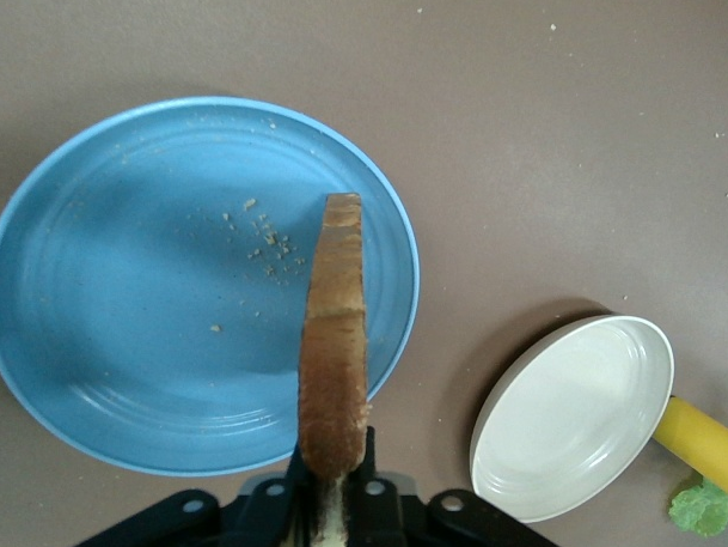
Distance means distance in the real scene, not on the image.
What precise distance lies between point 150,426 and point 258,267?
0.339 ft

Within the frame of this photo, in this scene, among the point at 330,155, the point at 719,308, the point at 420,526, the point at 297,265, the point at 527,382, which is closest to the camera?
the point at 420,526

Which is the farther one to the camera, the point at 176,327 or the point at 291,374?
the point at 291,374

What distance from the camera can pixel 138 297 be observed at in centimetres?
22.5

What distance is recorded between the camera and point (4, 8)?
0.176 m

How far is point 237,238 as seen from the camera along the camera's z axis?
23.4 centimetres

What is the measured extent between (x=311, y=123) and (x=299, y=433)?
0.133m

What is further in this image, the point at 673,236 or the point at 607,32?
the point at 673,236

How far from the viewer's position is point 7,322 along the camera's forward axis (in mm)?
196

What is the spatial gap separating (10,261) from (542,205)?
29.0cm

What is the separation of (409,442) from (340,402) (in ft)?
0.816

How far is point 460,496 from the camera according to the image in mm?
111

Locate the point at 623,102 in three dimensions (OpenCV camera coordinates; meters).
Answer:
(0.167, -0.110, 0.297)

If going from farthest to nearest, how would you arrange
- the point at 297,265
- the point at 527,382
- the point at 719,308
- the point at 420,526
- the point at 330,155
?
the point at 719,308 → the point at 527,382 → the point at 297,265 → the point at 330,155 → the point at 420,526

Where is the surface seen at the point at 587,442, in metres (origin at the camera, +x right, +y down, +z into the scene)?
(0.205, 0.155, 0.421)

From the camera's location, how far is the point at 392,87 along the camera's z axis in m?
0.240

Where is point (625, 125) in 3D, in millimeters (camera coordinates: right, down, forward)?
(173, -98, 305)

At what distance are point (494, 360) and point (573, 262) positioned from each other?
0.300ft

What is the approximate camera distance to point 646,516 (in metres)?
0.534

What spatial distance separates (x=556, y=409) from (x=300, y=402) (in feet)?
1.095

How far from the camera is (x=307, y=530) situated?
124mm

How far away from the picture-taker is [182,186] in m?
0.212

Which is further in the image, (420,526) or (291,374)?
(291,374)
